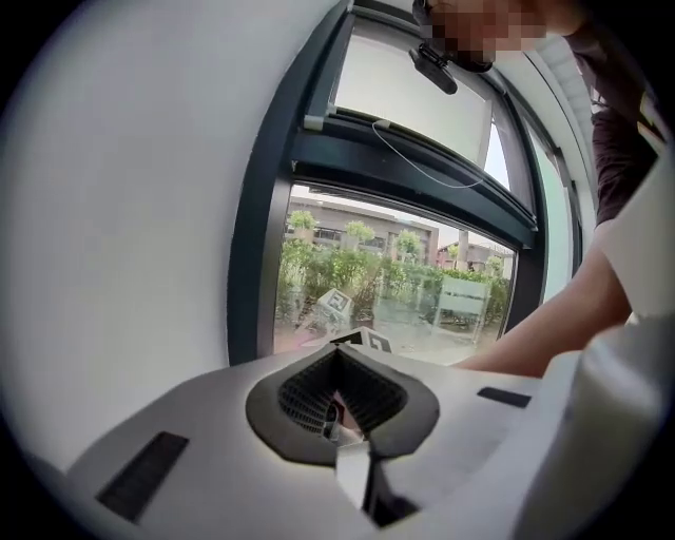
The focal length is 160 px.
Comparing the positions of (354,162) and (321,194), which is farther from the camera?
(321,194)

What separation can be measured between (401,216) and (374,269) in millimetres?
143

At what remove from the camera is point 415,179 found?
9.92 inches

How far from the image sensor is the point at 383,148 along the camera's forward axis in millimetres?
231

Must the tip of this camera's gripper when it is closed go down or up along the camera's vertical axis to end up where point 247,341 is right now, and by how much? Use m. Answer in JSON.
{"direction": "down", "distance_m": 0.048}

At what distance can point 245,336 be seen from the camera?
192 mm

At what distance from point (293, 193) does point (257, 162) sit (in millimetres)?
139

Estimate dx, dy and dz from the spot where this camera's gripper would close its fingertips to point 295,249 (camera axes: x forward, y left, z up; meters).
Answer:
(0.226, 0.097, 0.095)

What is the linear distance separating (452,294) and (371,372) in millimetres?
477

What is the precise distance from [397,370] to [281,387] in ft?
0.18

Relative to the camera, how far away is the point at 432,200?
0.28 meters

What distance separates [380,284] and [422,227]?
0.18 metres

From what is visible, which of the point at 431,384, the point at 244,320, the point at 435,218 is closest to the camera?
the point at 431,384

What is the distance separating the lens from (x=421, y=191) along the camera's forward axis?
259 mm

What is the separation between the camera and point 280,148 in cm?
17.4

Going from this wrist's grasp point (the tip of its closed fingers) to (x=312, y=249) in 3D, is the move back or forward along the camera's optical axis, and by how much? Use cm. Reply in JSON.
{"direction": "forward", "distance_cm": 23.5}

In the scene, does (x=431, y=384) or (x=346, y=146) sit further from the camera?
(x=346, y=146)

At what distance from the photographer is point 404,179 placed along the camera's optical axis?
9.81 inches

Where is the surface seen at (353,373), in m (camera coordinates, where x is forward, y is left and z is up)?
(0.082, -0.010, -0.061)

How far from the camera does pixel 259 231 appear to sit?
18.2cm

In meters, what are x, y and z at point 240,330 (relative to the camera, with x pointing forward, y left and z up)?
(0.190, 0.131, -0.085)

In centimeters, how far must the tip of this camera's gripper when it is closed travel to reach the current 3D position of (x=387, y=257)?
30.0

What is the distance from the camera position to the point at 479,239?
15.66 inches

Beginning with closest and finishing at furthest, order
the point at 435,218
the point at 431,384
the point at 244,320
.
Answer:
the point at 431,384 < the point at 244,320 < the point at 435,218

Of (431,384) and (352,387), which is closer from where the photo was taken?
(431,384)

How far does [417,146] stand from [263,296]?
1.171 feet

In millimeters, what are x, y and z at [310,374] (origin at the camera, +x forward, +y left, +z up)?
(75, 14, -57)
